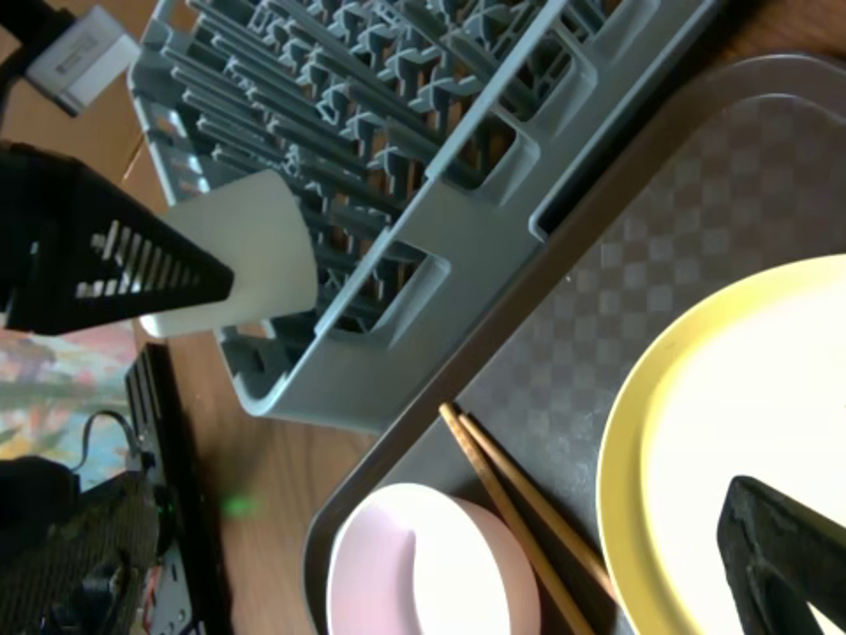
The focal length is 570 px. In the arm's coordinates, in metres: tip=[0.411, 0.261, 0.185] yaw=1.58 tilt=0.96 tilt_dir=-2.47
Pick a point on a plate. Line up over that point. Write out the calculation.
Plate: at (813, 387)
Where the gripper would land: (736, 495)
Offset right in the image ≈ 0.032 m
Offset up in the image ≈ 0.042 m
Image right, in the arm's axes = (cos(yaw), sin(yaw)) = (cos(1.58), sin(1.58)) = (-0.009, 1.000)
Image up, in the arm's axes = (-sin(yaw), cos(yaw)) = (-1.000, -0.009)
Move = offset right · image right + offset up · image up = 0.032 · (-0.009, 1.000) + 0.042 · (-1.000, -0.009) = (-0.042, 0.032) m
New position = tip + move = (0.411, 0.261) + (-0.042, 0.032) = (0.369, 0.293) m
Distance to move = √((-0.042)² + 0.032²) = 0.053 m
Lined up to begin with (within 0.02 m)? 0.053 ≥ 0.02, so no
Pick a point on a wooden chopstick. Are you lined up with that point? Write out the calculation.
Wooden chopstick: at (476, 464)
Where the gripper would land: (736, 495)
Offset right in the image ≈ -0.129 m
Offset up in the image ≈ 0.014 m
Image right, in the arm's axes = (cos(yaw), sin(yaw)) = (cos(1.58), sin(1.58)) = (-0.009, 1.000)
Image up, in the arm's axes = (-sin(yaw), cos(yaw)) = (-1.000, -0.009)
Move = offset right · image right + offset up · image up = -0.129 · (-0.009, 1.000) + 0.014 · (-1.000, -0.009) = (-0.013, -0.129) m
New position = tip + move = (0.411, 0.261) + (-0.013, -0.129) = (0.398, 0.132) m
Distance to move = √((-0.013)² + (-0.129)²) = 0.130 m
Lined up (within 0.02 m)? 0.130 ≥ 0.02, so no
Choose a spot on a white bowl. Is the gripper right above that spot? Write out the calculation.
White bowl: at (429, 565)
Where the gripper would land: (736, 495)
Offset right in the image ≈ -0.167 m
Offset up in the image ≈ -0.042 m
Image right, in the arm's axes = (cos(yaw), sin(yaw)) = (cos(1.58), sin(1.58)) = (-0.009, 1.000)
Image up, in the arm's axes = (-sin(yaw), cos(yaw)) = (-1.000, -0.009)
Move = offset right · image right + offset up · image up = -0.167 · (-0.009, 1.000) + (-0.042) · (-1.000, -0.009) = (0.044, -0.167) m
New position = tip + move = (0.411, 0.261) + (0.044, -0.167) = (0.455, 0.094) m
Distance to move = √(0.044² + (-0.167)²) = 0.173 m
Lined up (within 0.02 m)? 0.173 ≥ 0.02, so no
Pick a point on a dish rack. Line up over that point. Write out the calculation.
Dish rack: at (425, 108)
Where the gripper would land: (736, 495)
Offset right in the image ≈ -0.158 m
Offset up in the image ≈ 0.246 m
Image right, in the arm's axes = (cos(yaw), sin(yaw)) = (cos(1.58), sin(1.58)) = (-0.009, 1.000)
Image up, in the arm's axes = (-sin(yaw), cos(yaw)) = (-1.000, -0.009)
Move = offset right · image right + offset up · image up = -0.158 · (-0.009, 1.000) + 0.246 · (-1.000, -0.009) = (-0.245, -0.160) m
New position = tip + move = (0.411, 0.261) + (-0.245, -0.160) = (0.166, 0.101) m
Distance to move = √((-0.245)² + (-0.160)²) = 0.293 m
Lined up to begin with (within 0.02 m)? 0.293 ≥ 0.02, so no
